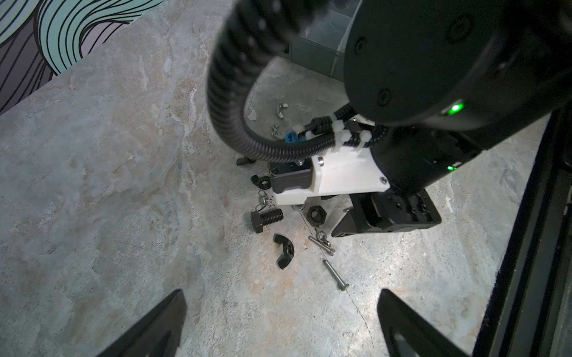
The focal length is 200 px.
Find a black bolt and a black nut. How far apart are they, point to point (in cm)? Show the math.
Black bolt: at (273, 216), depth ~ 26.2 cm
Black nut: at (316, 214), depth ~ 27.5 cm
Difference across the image ~ 5.9 cm
Depth difference = 27.5 - 26.2 = 1.3 cm
Total distance = sqrt(difference across the image**2 + depth difference**2) = sqrt(5.9**2 + 1.3**2) = 6.0 cm
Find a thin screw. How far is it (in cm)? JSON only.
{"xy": [342, 284], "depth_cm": 24.5}
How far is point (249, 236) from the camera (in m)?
0.27
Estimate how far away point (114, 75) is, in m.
0.34
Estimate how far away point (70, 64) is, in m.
0.36
